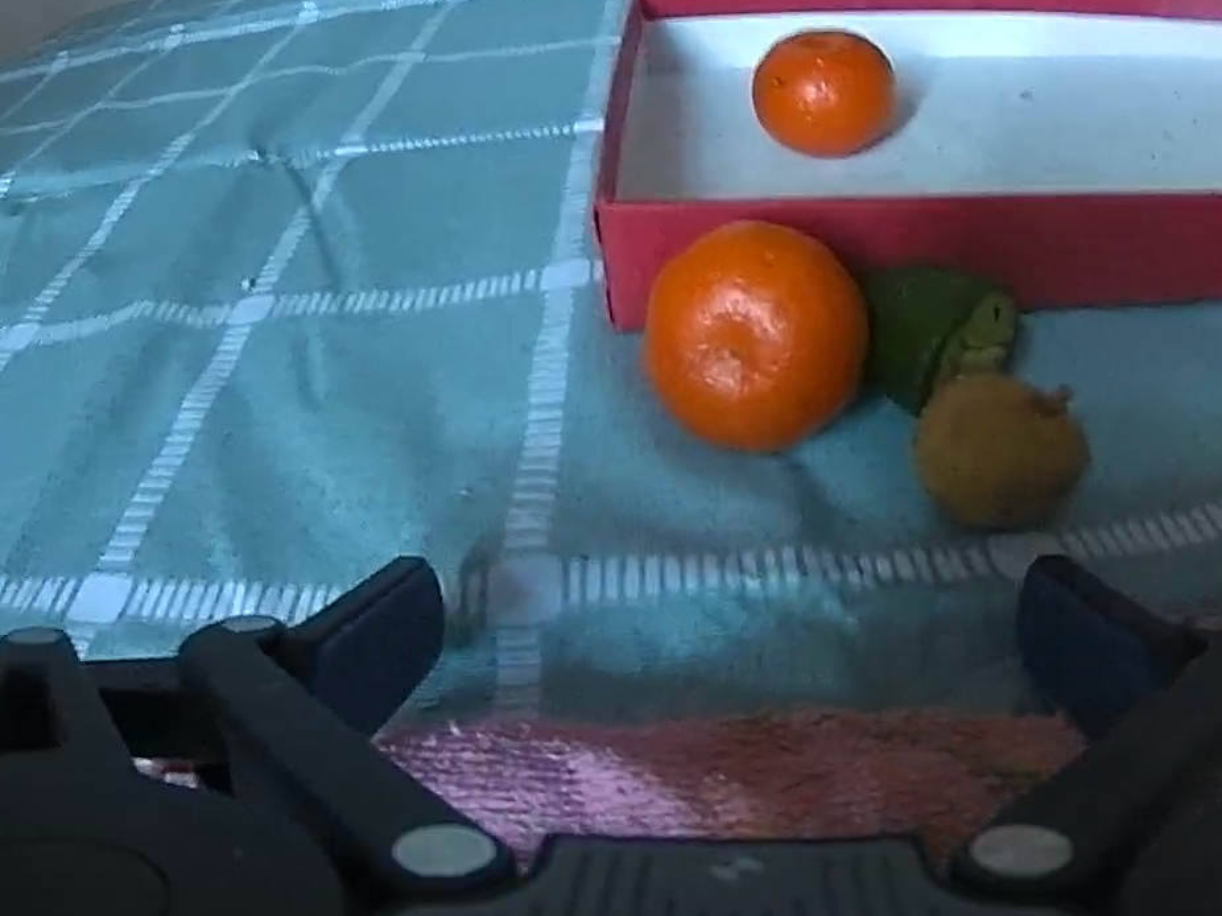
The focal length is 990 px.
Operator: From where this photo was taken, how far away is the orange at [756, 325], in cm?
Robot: 17.7 cm or so.
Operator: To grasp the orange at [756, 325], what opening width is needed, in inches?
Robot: About 1.6 in, judging by the image.
